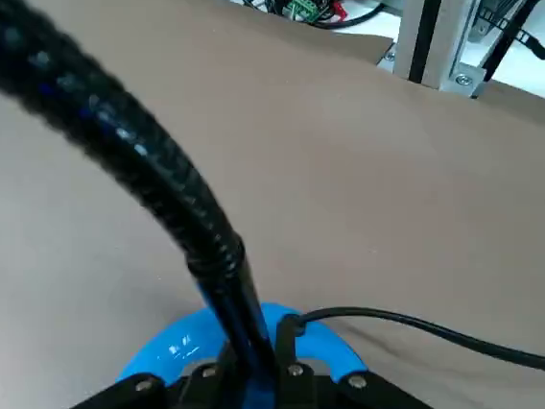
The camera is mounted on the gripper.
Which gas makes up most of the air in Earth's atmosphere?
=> Nitrogen.
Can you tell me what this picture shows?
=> A thick black ribbed tube curves down to a black bracket with screws in front of a shiny blue rounded object, with a thin black cable, a plain beige surface, and some metal framing and wiring at the top.
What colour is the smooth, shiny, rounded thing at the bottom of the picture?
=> Bright blue.
Of pixel x=538, y=85 and pixel x=483, y=337, which is a longer way from the camera?
=> pixel x=538, y=85
For this image, is the camera closer to the gooseneck stem at x=141, y=149 or not, when compared with pixel x=396, y=304? Return a boolean.
=> true
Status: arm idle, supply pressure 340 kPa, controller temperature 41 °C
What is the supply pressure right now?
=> 340 kPa
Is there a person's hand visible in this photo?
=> No, there isn't.
